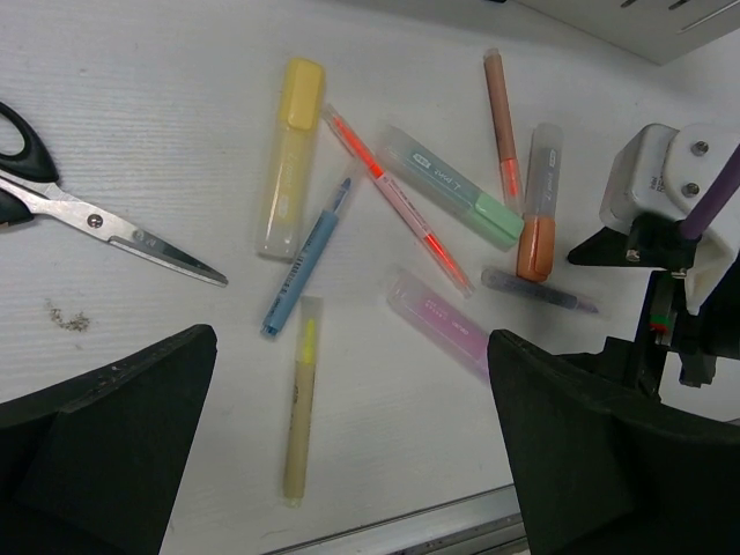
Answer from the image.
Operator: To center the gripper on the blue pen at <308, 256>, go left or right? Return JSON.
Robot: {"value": "left"}
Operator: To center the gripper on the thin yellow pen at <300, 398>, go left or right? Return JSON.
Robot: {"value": "left"}
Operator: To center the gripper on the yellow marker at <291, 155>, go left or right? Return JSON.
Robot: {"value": "left"}
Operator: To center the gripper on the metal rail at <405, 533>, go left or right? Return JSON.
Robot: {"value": "right"}
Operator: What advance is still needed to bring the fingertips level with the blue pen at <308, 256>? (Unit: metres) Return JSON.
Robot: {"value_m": 0.097}
